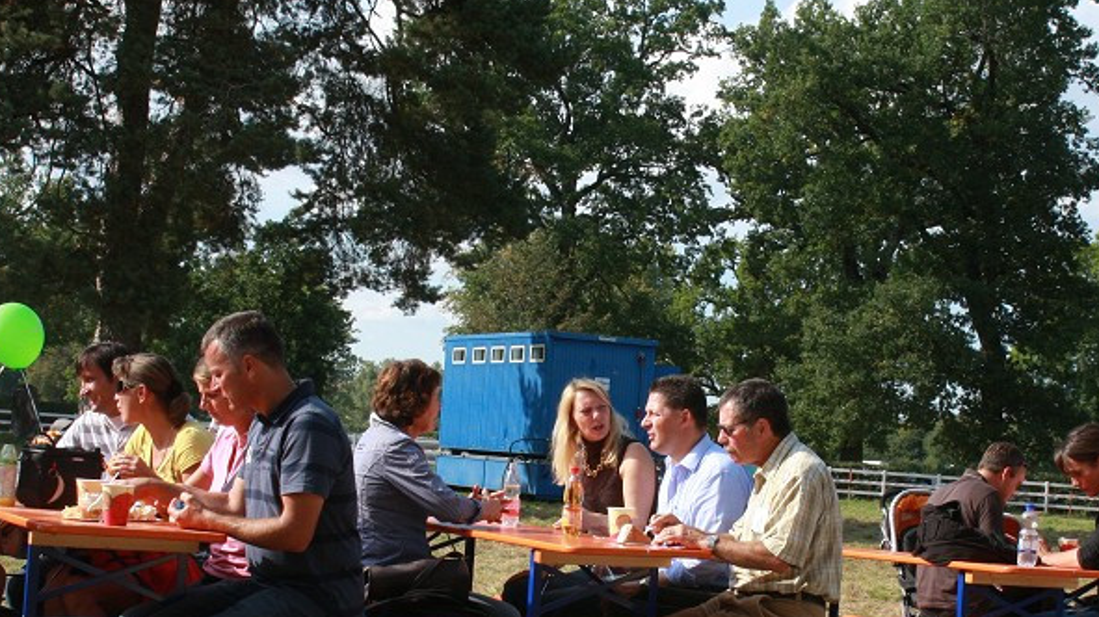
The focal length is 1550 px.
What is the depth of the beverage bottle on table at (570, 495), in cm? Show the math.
Edge pixels: (575, 464), (570, 534)
Actual size ≈ 28.7 cm
Size in the image = √((575 - 570)² + (534 - 464)²) = 70 px
Depth = focal length · actual size / size in the image = 1550 · 28.7 / 70 = 635.5 cm
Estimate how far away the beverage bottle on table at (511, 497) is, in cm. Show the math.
Edge pixels: (512, 459), (510, 527)
Actual size ≈ 28.2 cm
Size in the image = √((512 - 510)² + (527 - 459)²) = 68 px
Depth = focal length · actual size / size in the image = 1550 · 28.2 / 68 = 642.8 cm
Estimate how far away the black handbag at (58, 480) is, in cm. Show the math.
Edge pixels: (16, 475), (103, 475)
Actual size ≈ 31.5 cm
Size in the image = 103 - 16 = 87 px
Depth = focal length · actual size / size in the image = 1550 · 31.5 / 87 = 561.2 cm
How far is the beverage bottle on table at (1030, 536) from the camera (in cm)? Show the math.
Edge pixels: (1031, 506), (1029, 567)
Actual size ≈ 25.7 cm
Size in the image = √((1031 - 1029)² + (567 - 506)²) = 61 px
Depth = focal length · actual size / size in the image = 1550 · 25.7 / 61 = 653.0 cm
